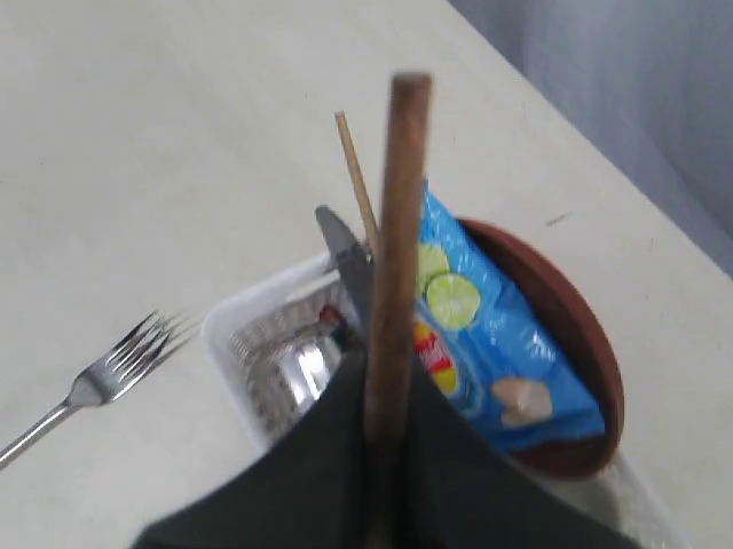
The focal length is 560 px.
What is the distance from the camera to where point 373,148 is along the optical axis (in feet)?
1.36

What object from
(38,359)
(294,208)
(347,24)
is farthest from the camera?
(347,24)

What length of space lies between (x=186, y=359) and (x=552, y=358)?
0.709 feet

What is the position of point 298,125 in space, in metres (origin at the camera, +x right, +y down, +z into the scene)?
(-0.049, -0.093, 0.413)

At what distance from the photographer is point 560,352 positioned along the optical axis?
0.786ft

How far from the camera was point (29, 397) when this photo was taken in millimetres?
327

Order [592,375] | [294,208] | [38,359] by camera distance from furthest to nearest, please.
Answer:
1. [294,208]
2. [38,359]
3. [592,375]

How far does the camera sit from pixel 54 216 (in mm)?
366

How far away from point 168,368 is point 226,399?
0.04 metres

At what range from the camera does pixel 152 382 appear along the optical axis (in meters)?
0.34

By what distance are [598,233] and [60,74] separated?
40.1 centimetres

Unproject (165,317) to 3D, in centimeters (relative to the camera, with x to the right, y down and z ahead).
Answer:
(-12.4, 4.0, 35.2)

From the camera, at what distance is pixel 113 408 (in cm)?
33.0

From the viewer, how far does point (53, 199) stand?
370 millimetres

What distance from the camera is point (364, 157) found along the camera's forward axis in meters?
0.41

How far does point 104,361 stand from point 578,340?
0.27m

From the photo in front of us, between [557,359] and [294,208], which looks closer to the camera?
[557,359]

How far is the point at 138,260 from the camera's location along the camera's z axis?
36.3 centimetres

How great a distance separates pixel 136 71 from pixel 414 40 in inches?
8.39

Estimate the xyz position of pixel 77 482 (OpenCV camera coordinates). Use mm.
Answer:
(-159, 127, 315)

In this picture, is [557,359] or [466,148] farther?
[466,148]

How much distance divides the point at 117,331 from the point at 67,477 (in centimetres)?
8.4
